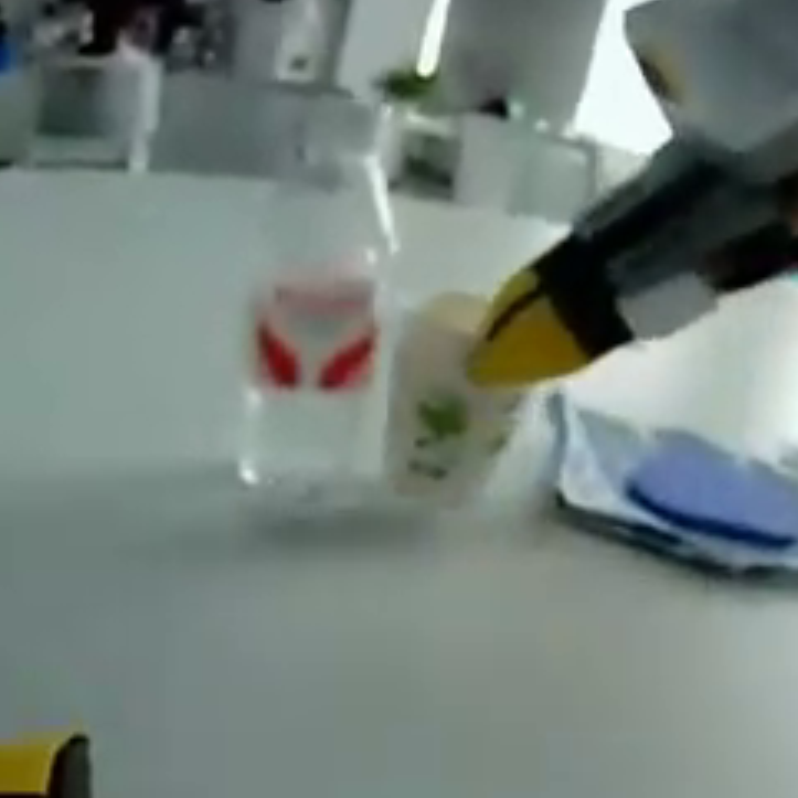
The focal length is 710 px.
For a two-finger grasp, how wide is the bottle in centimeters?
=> 4.8
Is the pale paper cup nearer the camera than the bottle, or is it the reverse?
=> bottle
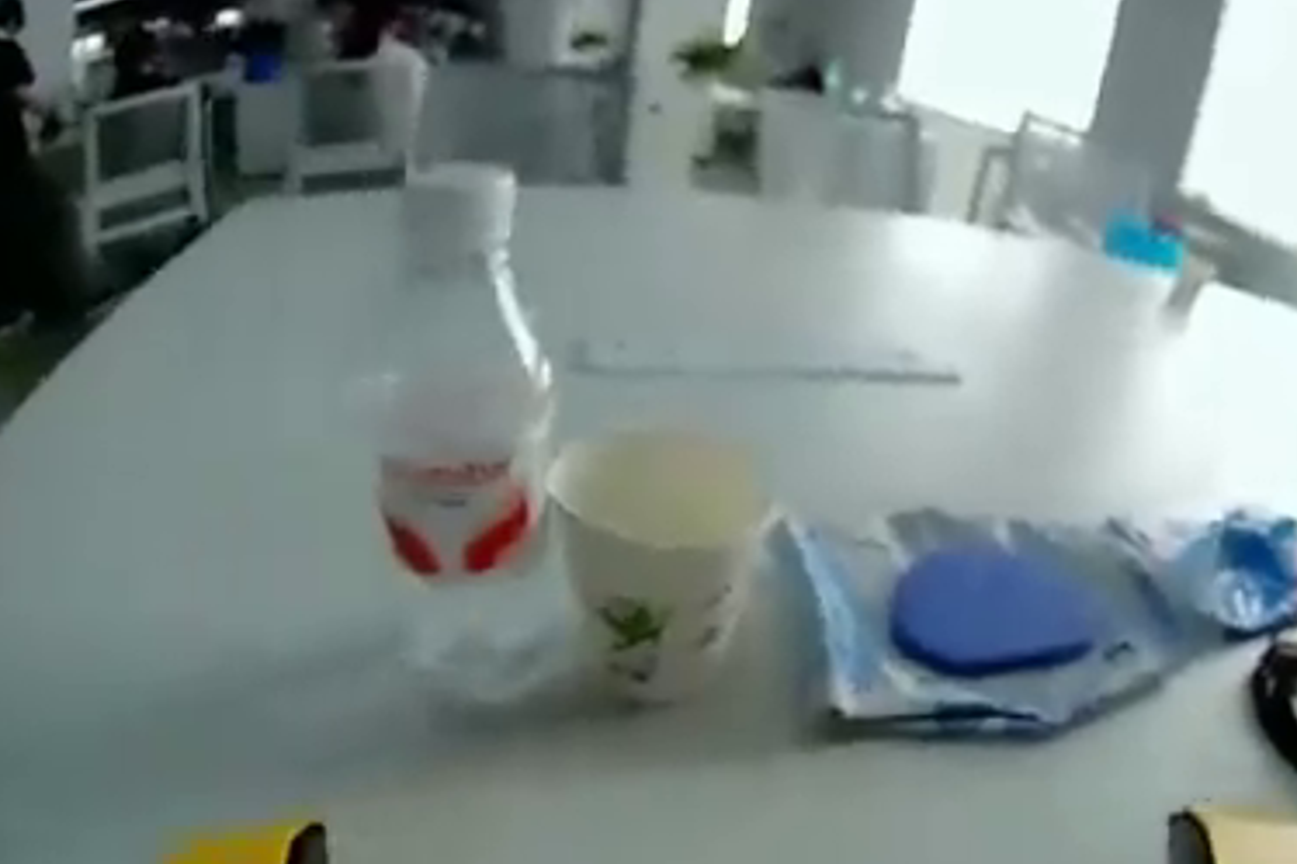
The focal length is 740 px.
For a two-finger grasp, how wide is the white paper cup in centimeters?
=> 6.2
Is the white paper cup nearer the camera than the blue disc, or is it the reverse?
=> white paper cup
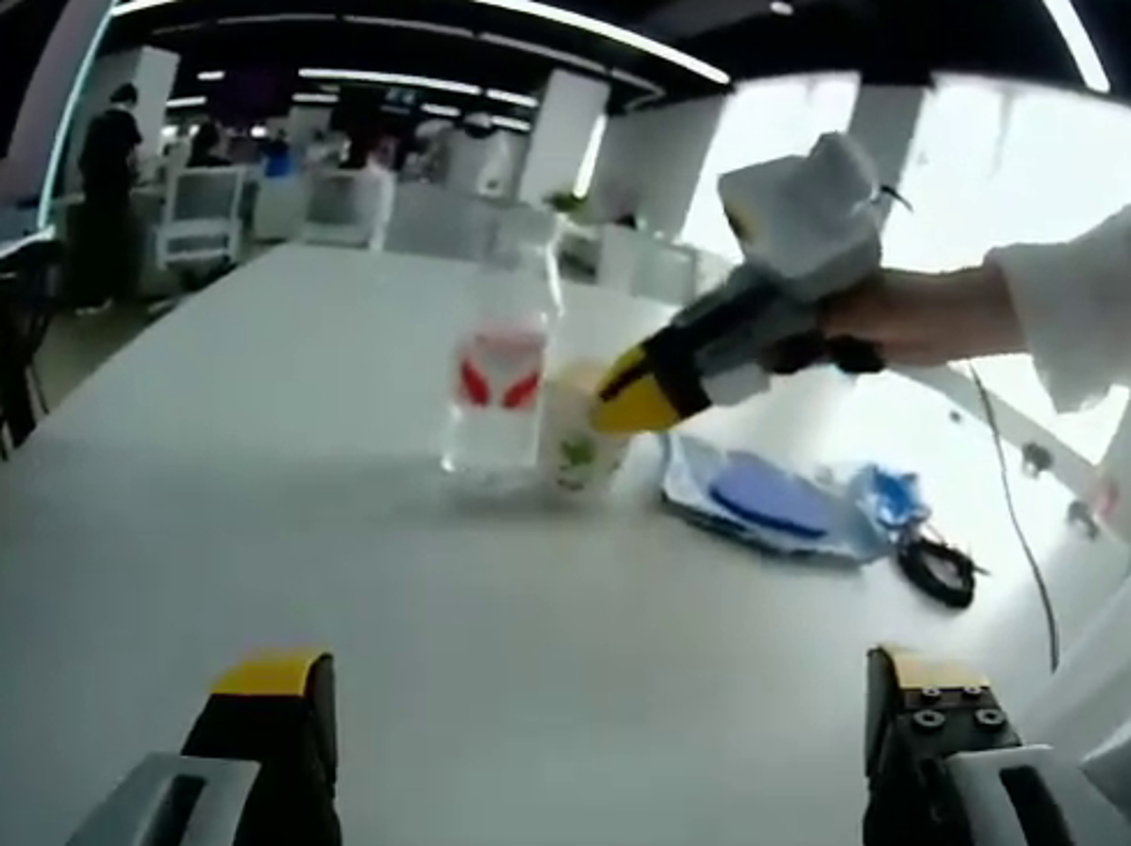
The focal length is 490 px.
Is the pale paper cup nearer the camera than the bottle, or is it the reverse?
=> bottle
